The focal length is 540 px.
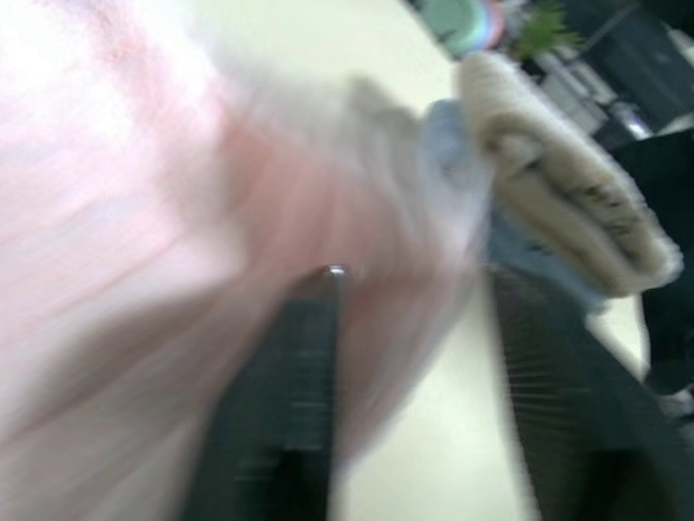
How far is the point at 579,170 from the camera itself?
0.925ft

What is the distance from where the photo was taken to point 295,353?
0.070m

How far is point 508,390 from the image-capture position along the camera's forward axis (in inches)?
3.38

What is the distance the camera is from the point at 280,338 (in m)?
0.072

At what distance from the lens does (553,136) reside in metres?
0.276

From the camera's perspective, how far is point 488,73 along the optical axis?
0.997ft

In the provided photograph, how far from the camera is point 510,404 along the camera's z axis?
0.277 feet
